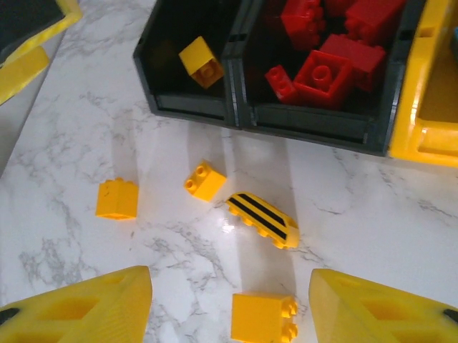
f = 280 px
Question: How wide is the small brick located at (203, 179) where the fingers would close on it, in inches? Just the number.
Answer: 1.2

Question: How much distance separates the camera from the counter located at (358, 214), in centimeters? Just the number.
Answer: 21.8

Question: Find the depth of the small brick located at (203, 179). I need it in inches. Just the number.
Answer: 10.3

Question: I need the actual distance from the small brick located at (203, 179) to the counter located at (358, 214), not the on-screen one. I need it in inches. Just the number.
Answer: 5.3

